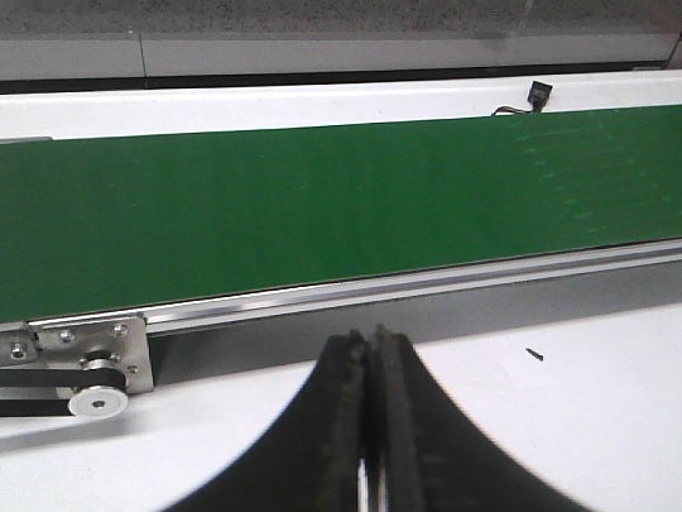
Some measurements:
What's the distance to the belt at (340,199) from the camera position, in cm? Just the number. 40
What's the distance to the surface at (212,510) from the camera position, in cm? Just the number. 6
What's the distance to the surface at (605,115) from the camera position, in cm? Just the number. 50
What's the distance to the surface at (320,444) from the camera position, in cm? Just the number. 8
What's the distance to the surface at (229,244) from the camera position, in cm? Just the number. 36
